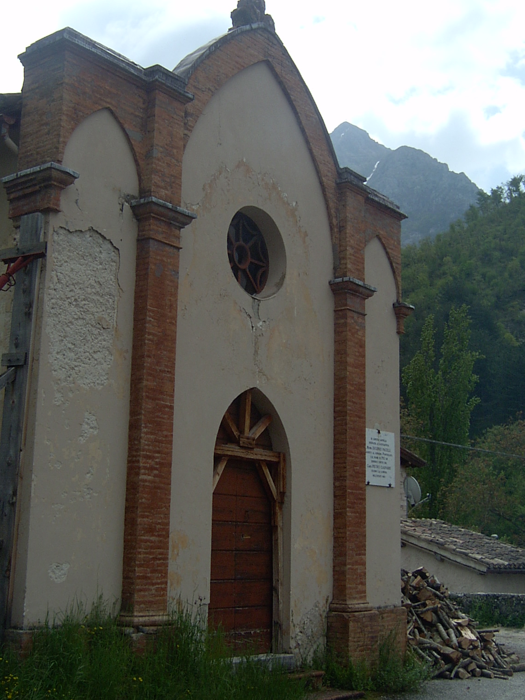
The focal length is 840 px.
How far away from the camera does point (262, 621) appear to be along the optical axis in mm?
9569

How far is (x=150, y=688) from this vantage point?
6.72 meters

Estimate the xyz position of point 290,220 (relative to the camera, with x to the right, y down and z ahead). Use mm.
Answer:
(360, -1642, 10561)

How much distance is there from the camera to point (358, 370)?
1109 centimetres

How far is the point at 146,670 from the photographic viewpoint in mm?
6965

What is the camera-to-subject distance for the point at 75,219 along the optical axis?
7559 millimetres

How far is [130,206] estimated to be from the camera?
8.09 m

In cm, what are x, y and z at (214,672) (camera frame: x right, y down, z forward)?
(-41, 273, 725)

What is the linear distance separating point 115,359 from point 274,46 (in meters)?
5.17

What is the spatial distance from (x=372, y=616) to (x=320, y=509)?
1.47m

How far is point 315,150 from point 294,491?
14.8 ft

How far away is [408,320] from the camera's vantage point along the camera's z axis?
56.0m

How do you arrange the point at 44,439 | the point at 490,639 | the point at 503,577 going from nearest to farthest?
the point at 44,439 < the point at 490,639 < the point at 503,577

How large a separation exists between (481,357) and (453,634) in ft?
142

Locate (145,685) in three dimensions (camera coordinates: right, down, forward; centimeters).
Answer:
(-92, 262, 668)

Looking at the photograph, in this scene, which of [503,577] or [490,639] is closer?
[490,639]

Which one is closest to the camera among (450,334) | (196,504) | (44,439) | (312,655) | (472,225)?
(44,439)

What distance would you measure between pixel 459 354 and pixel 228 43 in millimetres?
31999

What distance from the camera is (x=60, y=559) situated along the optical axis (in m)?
7.02

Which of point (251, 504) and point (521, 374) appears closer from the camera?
point (251, 504)

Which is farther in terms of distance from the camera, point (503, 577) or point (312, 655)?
point (503, 577)

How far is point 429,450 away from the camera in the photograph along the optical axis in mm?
38207

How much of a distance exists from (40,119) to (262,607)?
5.79 m
